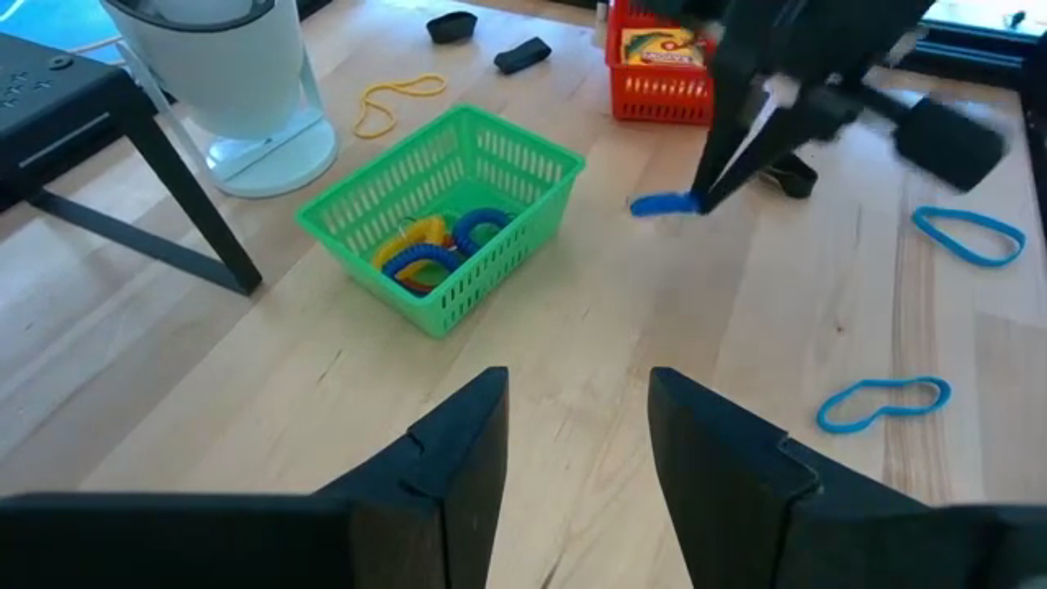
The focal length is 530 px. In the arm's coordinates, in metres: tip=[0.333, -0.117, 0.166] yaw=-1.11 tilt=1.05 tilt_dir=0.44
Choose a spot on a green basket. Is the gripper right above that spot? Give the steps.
Green basket: at (489, 246)
Spot straight below the gripper: (539, 585)
Error right in the picture ≈ -0.028 m
Error up in the picture ≈ 0.158 m
Picture right, in the arm's axes = (cos(yaw), sin(yaw)) = (cos(-1.11), sin(-1.11)) = (0.445, -0.896)
Picture up, in the arm's axes = (-sin(yaw), cos(yaw)) = (0.896, 0.445)
Move = error right × picture right + error up × picture up = -0.028 × (0.445, -0.896) + 0.158 × (0.896, 0.445) = (0.129, 0.095) m
New position = tip + move = (0.333, -0.117) + (0.129, 0.095) = (0.462, -0.022) m
Length of the move = √(0.129² + 0.095²) = 0.160 m
Lined up (within 0.02 m)? 0.160 ≥ 0.02, so no
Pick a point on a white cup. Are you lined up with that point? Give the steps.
White cup: at (229, 74)
Spot straight below the gripper: (539, 585)
Error right in the picture ≈ -0.194 m
Error up in the picture ≈ 0.264 m
Picture right, in the arm's axes = (cos(yaw), sin(yaw)) = (cos(-1.11), sin(-1.11)) = (0.445, -0.896)
Picture up, in the arm's axes = (-sin(yaw), cos(yaw)) = (0.896, 0.445)
Move = error right × picture right + error up × picture up = -0.194 × (0.445, -0.896) + 0.264 × (0.896, 0.445) = (0.150, 0.291) m
New position = tip + move = (0.333, -0.117) + (0.150, 0.291) = (0.483, 0.174) m
Length of the move = √(0.150² + 0.291²) = 0.327 m
Lined up (within 0.02 m)? 0.327 ≥ 0.02, so no
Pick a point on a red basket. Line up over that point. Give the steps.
Red basket: at (665, 90)
Spot straight below the gripper: (539, 585)
Error right in the picture ≈ 0.107 m
Error up in the picture ≈ 0.354 m
Picture right, in the arm's axes = (cos(yaw), sin(yaw)) = (cos(-1.11), sin(-1.11)) = (0.445, -0.896)
Picture up, in the arm's axes = (-sin(yaw), cos(yaw)) = (0.896, 0.445)
Move = error right × picture right + error up × picture up = 0.107 × (0.445, -0.896) + 0.354 × (0.896, 0.445) = (0.365, 0.062) m
New position = tip + move = (0.333, -0.117) + (0.365, 0.062) = (0.698, -0.055) m
Length of the move = √(0.365² + 0.062²) = 0.370 m
Already lined up (within 0.02 m)? 0.370 ≥ 0.02, so no
